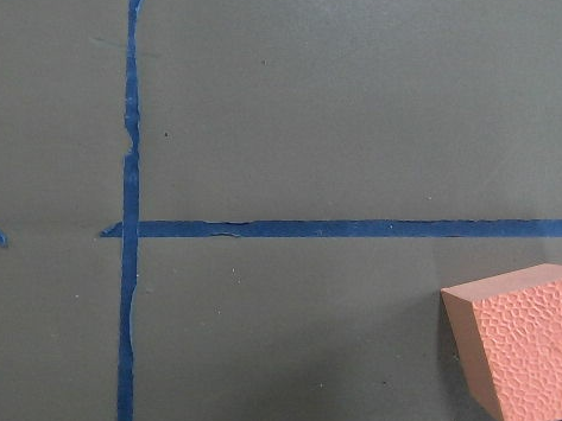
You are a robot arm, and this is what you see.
Query: camera to the surface at column 115, row 26 distance pls
In inches, please. Reply in plain English.
Result: From where the picture was taken, the surface at column 115, row 26 is about 13.2 inches away.
Query: depth from camera for the surface at column 556, row 81
In inches, please. Reply in plain English.
Result: The photo places the surface at column 556, row 81 at a depth of 12.4 inches.
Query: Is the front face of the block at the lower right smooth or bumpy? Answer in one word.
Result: Bumpy
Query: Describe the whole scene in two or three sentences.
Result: A plain grey surface is marked with two strips of blue tape that cross on the left side, one running up and down and the other running across. A salmon-pink block with a textured face sits in the lower right corner, partly cut off by the edge of the photo. The rest of the surface is mostly empty, with a few small specks and a soft shadow.
Query: Does the orange cube at column 540, row 346 appear closer to the camera than the surface at column 218, row 371 in this picture?
Result: Yes.
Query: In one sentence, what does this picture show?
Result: It shows a grey surface with crossing strips of blue tape and part of a pinkish-orange block in the lower right corner.
